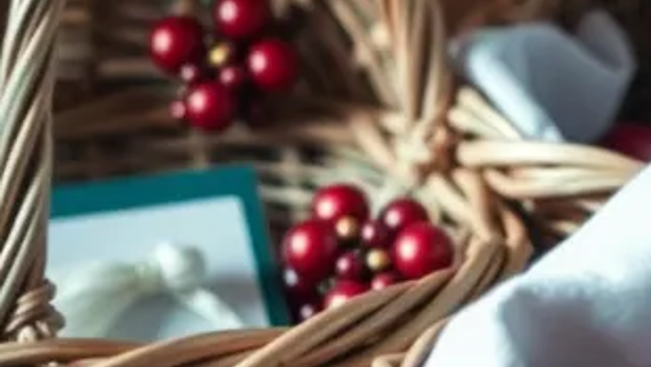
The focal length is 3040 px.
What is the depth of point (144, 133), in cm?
117.0
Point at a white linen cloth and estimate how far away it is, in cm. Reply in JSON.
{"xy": [553, 74], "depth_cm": 110.8}
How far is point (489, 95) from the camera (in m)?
1.070
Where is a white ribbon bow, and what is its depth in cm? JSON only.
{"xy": [137, 283], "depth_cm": 105.8}
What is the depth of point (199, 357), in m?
0.927
